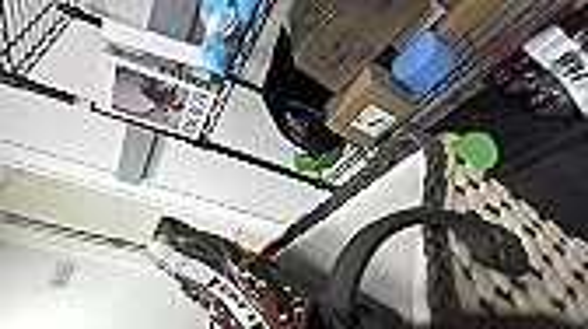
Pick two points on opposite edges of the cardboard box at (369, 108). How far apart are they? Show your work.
Physical span ≈ 17.3 cm
Opposite edges: (341, 134), (396, 85)
Apparent span = √((396 - 341)² + (134 - 85)²) = 74 px
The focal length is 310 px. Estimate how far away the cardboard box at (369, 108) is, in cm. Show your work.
Depth = focal length · physical span / apparent span = 310 · 17.3 / 74 = 72.5 cm
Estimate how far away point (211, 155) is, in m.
1.529
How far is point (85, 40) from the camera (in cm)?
104.6
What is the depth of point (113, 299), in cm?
256.1
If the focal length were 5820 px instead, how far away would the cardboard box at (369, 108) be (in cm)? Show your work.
Depth = focal length · physical span / apparent span = 5820 · 17.3 / 74 = 1360.6 cm
